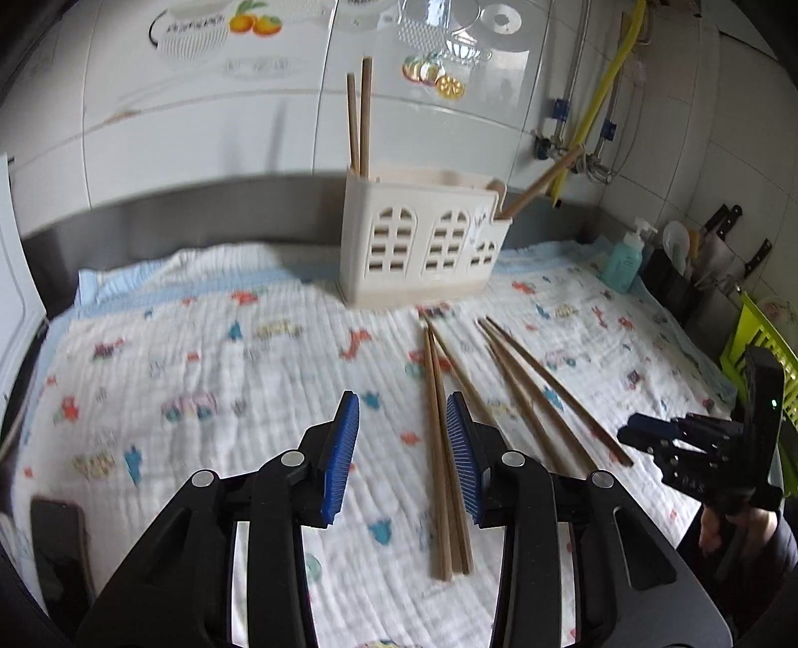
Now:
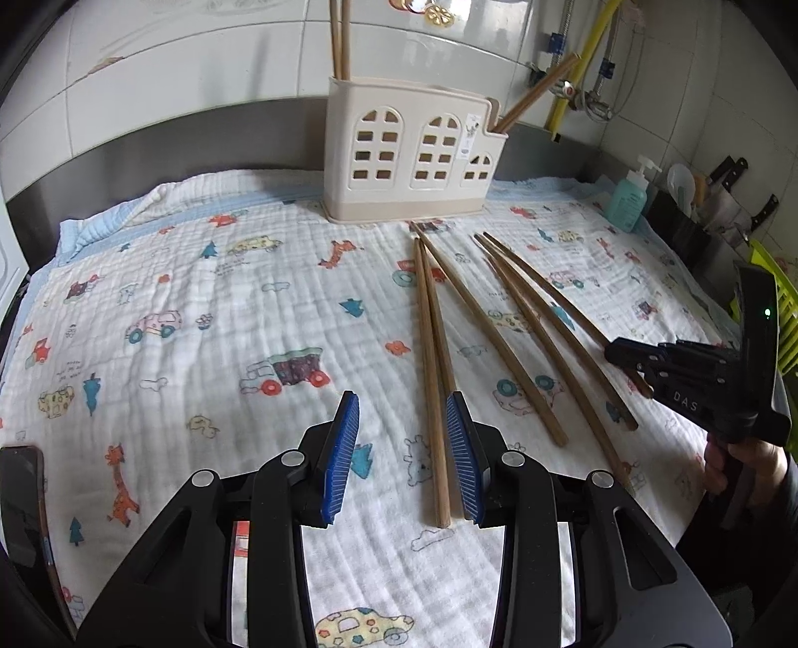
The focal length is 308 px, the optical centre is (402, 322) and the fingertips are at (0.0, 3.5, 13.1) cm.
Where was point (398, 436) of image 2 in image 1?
[411, 513]
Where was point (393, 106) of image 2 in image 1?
[408, 204]
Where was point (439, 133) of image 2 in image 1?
[449, 227]
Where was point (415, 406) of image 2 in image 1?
[425, 488]
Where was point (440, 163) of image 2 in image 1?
[449, 253]
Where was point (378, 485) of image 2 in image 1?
[396, 550]
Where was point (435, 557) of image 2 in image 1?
[440, 602]
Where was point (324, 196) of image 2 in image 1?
[340, 279]
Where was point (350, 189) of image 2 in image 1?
[366, 279]
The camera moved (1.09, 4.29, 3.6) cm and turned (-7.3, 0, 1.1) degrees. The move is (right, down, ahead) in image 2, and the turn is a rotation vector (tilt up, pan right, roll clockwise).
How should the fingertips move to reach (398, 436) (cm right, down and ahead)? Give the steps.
Same point in image 1: (411, 513)
Lens distortion: too large to triangulate
Estimated depth ≈ 15.7 cm
Right of the camera ≈ -0.2 cm
Down from the camera ≈ 6.1 cm
From the fingertips = (right, down, depth) - fingertips = (-0.2, 6.1, 15.7) - (0.0, 3.5, 13.1) = (-0.2, 2.6, 2.6) cm
Between the fingers? no
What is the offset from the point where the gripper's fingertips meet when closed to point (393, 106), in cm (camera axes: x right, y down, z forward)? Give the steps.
Same point in image 1: (408, 204)
Lens distortion: too large to triangulate
Estimated depth ≈ 21.4 cm
Right of the camera ≈ -0.8 cm
Down from the camera ≈ -18.3 cm
From the fingertips = (right, down, depth) - fingertips = (-0.8, -18.3, 21.4) - (0.0, 3.5, 13.1) = (-0.8, -21.8, 8.3) cm
Between the fingers? no
